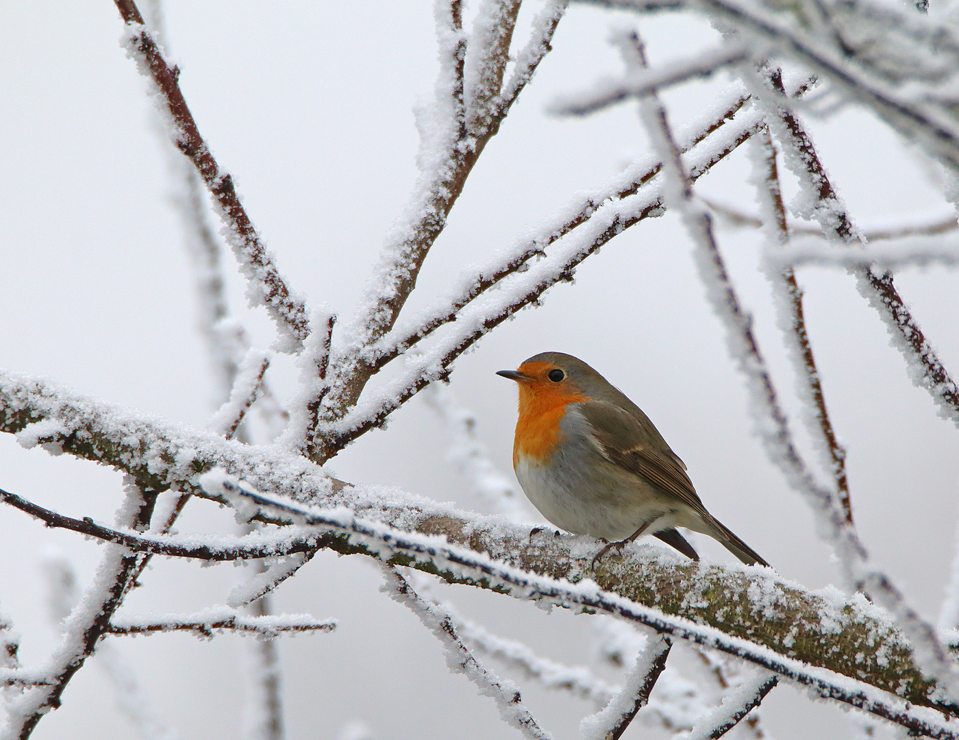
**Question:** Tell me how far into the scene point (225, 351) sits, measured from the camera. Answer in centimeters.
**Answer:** 37.7

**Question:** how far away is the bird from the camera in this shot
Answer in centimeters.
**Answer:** 42.0

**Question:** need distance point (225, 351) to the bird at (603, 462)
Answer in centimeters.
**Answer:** 15.1

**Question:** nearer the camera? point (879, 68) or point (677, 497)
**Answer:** point (879, 68)

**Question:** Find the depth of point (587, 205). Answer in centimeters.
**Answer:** 29.8

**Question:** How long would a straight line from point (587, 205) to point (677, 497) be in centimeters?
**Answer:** 16.6

